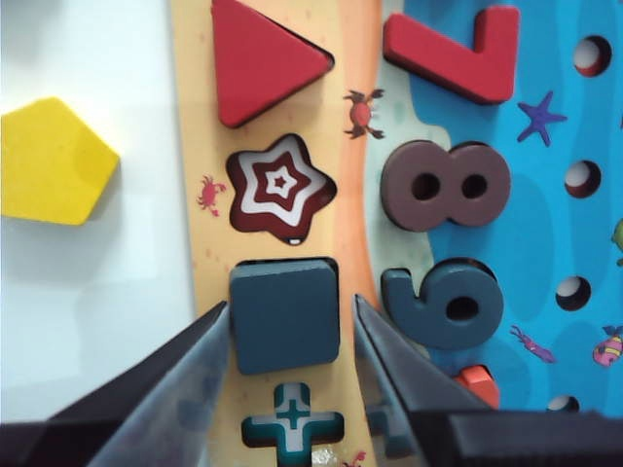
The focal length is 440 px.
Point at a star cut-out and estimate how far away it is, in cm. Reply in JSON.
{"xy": [281, 189], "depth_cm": 14.2}
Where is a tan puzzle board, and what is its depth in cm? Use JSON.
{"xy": [209, 242], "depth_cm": 14.1}
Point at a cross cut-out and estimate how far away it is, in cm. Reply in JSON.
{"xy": [289, 420], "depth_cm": 15.4}
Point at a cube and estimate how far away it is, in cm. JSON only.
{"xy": [285, 314], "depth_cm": 12.3}
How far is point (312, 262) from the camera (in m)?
0.136
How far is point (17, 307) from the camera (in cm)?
14.1
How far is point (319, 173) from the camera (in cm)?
14.2
